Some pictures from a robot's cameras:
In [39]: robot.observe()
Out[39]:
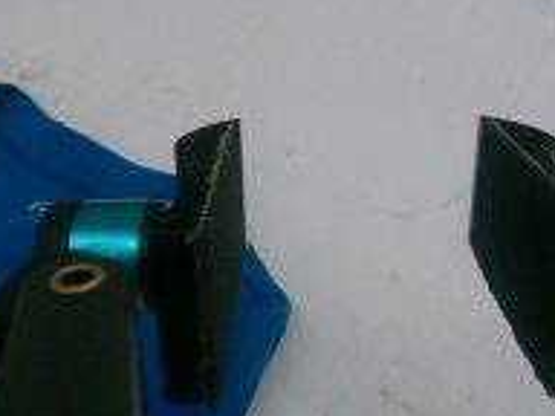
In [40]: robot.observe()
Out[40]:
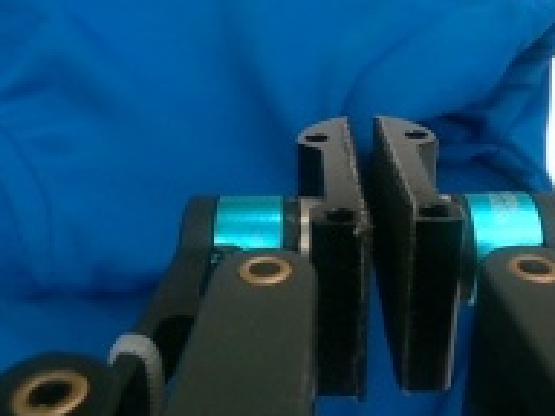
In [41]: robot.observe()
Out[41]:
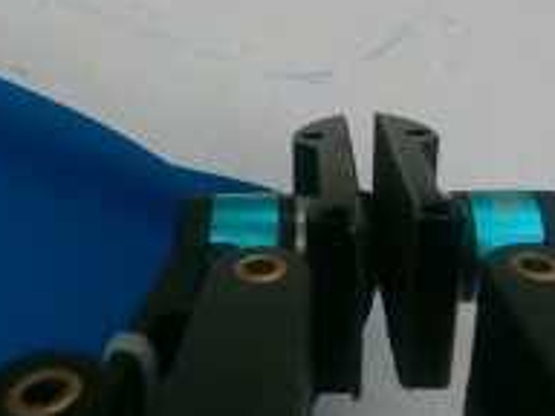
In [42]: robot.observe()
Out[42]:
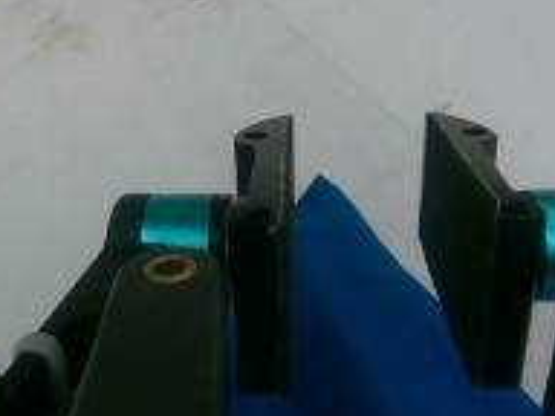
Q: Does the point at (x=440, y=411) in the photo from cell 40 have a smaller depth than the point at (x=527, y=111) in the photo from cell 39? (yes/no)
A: yes
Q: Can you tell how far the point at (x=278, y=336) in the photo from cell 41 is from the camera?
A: about 6.3 centimetres
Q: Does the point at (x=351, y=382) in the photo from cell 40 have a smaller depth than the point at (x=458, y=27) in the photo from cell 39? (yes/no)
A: yes
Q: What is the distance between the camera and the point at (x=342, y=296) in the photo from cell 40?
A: about 8.7 centimetres
